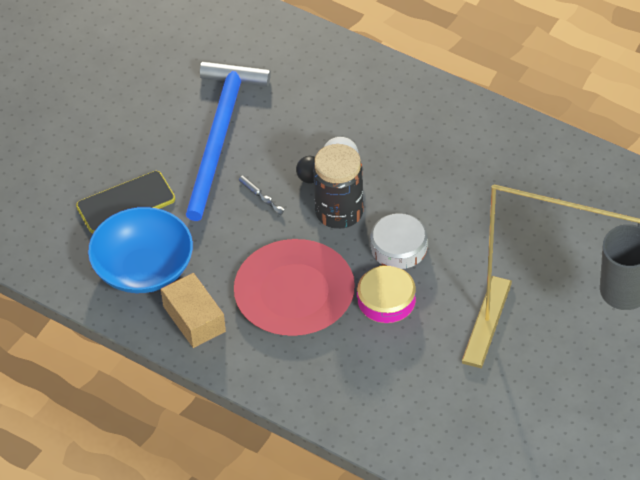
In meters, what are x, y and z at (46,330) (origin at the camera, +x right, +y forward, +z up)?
(-0.524, 4.223, -0.173)

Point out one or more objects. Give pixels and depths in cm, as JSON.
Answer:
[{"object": "hammer", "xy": [220, 125], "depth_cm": 344.3}, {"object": "plate", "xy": [294, 287], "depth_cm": 326.9}]

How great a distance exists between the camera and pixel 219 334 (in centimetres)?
322.3

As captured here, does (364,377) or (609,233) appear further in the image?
(364,377)

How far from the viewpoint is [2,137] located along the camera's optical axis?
3475 millimetres

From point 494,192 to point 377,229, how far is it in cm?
35.0

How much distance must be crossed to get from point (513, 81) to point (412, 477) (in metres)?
1.679

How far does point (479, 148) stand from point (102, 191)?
23.17 inches

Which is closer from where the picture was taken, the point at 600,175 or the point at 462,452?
the point at 462,452

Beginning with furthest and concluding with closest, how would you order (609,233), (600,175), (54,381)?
(54,381) → (600,175) → (609,233)

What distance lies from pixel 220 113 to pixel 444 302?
1.620ft

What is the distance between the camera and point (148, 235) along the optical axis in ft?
10.927

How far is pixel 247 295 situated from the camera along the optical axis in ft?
10.675

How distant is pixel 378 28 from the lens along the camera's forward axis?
4.688 m

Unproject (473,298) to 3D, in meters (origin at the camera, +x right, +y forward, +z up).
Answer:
(0.227, 3.252, -0.086)

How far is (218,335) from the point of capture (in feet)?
10.578

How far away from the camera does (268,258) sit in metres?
3.296

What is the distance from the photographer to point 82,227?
335.7 cm
